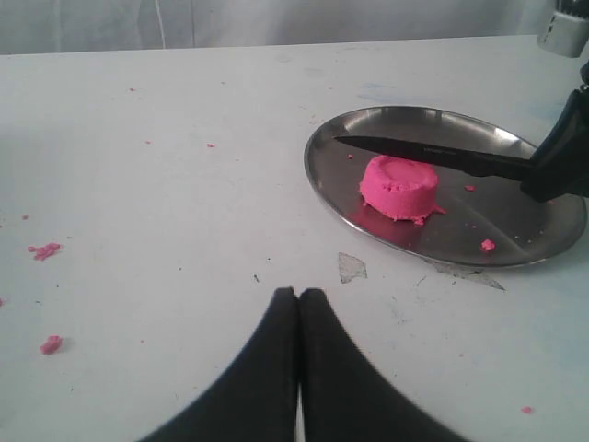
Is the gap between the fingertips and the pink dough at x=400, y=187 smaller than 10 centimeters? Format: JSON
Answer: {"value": false}
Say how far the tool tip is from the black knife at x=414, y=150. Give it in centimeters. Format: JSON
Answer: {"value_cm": 28.6}
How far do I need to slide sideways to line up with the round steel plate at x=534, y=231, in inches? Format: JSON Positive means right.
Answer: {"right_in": 7.9}
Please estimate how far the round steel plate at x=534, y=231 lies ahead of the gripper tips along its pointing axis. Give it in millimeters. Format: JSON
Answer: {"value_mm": 250}
